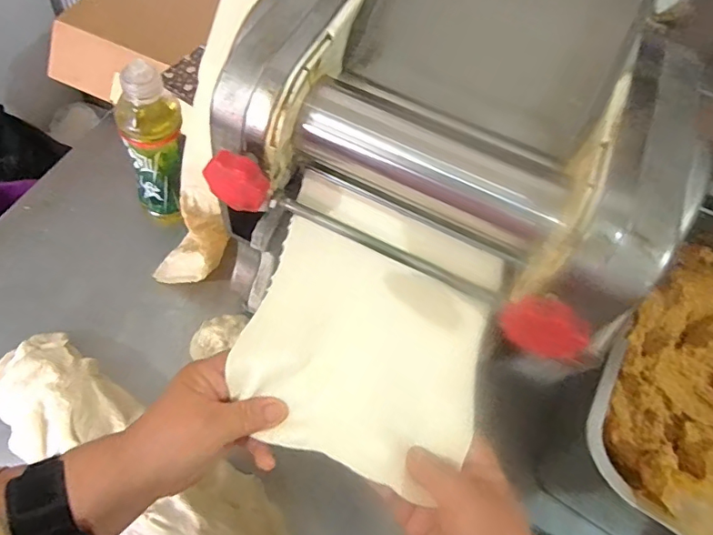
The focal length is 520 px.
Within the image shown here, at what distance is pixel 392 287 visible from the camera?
1.315 feet

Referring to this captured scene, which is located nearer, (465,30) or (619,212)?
(619,212)

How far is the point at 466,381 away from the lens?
0.381m

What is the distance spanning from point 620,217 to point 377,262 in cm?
16.4

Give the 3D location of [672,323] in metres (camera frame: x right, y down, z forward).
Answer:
(0.286, 0.050, 0.526)

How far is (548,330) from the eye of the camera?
1.015ft

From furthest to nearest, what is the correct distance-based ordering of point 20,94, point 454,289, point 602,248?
1. point 20,94
2. point 454,289
3. point 602,248

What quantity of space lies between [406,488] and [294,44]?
0.298m

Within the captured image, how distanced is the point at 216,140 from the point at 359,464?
242mm

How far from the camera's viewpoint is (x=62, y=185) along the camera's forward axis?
65.4 cm

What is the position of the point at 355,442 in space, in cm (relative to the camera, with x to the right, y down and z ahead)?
(-0.3, 11.8, 36.4)

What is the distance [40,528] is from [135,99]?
1.257 ft

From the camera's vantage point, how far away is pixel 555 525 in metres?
0.573

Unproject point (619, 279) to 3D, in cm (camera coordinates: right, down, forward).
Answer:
(14.4, 0.6, 31.2)

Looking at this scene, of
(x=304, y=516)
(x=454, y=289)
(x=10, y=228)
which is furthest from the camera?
(x=10, y=228)

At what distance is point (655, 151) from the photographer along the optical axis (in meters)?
0.334

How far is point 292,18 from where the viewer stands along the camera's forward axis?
34.4 cm

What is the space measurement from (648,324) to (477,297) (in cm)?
22.3

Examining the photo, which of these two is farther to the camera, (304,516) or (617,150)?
(304,516)

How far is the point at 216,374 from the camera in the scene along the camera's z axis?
36.0 cm

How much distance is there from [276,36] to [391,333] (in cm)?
22.3

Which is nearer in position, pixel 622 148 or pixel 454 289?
pixel 622 148

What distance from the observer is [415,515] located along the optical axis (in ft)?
1.171
